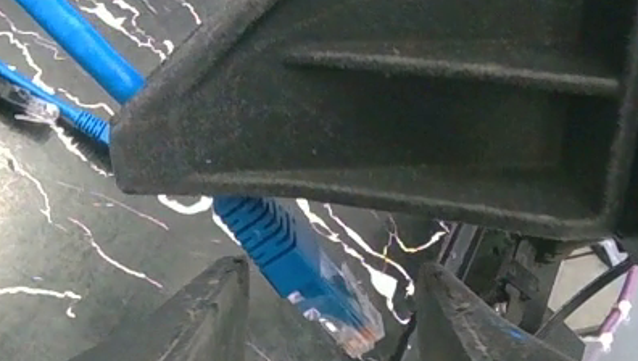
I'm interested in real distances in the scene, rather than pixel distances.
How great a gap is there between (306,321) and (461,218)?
0.276 meters

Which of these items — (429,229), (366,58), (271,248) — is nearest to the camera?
(366,58)

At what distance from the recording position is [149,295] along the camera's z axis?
1.095 ft

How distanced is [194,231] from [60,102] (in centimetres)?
8.9

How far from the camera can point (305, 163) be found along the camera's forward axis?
0.114 meters

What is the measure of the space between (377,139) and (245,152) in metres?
0.022

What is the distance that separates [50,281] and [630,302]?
16.62 inches

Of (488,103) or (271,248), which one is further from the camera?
(271,248)

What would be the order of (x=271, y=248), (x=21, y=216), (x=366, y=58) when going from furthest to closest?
1. (x=21, y=216)
2. (x=271, y=248)
3. (x=366, y=58)

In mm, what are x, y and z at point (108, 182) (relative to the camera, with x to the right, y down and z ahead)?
(-102, 1, 343)

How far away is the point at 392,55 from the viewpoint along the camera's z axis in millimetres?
102

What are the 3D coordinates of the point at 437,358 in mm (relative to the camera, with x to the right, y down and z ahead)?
(19, 29, 111)

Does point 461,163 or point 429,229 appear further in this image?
point 429,229

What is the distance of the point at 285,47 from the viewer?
10.5 centimetres

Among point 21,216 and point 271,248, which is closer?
point 271,248

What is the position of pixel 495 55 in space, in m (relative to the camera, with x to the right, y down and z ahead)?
(0.025, -0.018, 0.100)

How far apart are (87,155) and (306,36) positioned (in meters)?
0.262

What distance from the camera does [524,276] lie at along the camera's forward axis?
18.24 inches

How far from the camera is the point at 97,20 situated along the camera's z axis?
370mm

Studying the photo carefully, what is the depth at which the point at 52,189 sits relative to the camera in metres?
0.328

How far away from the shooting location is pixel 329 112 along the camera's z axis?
0.110 m

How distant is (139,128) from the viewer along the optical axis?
0.369ft

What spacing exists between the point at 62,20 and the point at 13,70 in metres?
0.250
